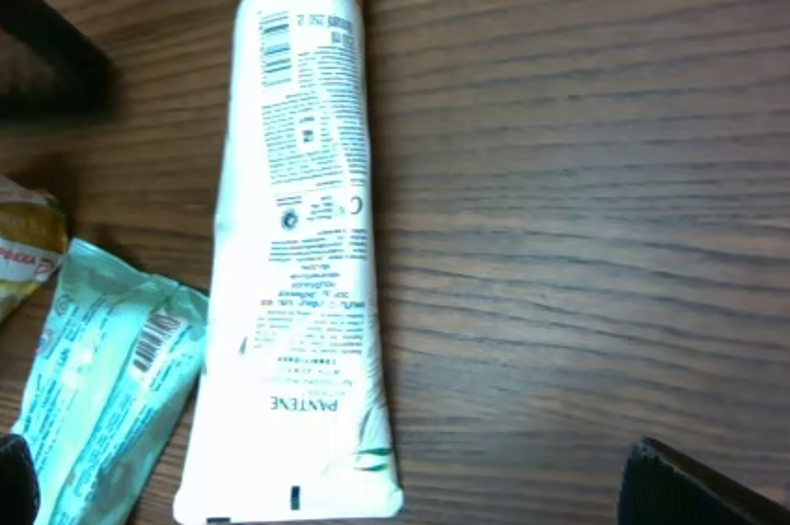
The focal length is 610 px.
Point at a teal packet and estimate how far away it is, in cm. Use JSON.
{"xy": [120, 354], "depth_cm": 23.5}
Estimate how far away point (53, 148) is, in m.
0.299
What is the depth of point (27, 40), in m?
0.143
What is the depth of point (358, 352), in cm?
20.0
